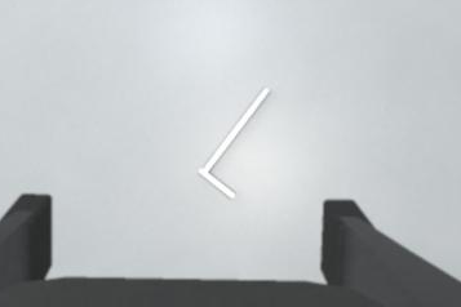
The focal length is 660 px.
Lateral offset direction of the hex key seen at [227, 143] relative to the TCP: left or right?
right
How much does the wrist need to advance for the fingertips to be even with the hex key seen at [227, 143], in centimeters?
22.7 centimeters
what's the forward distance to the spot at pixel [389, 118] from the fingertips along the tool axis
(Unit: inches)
8.9 inches
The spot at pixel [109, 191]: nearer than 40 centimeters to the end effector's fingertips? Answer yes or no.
yes
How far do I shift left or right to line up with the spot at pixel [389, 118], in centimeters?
11.5 centimeters to the right
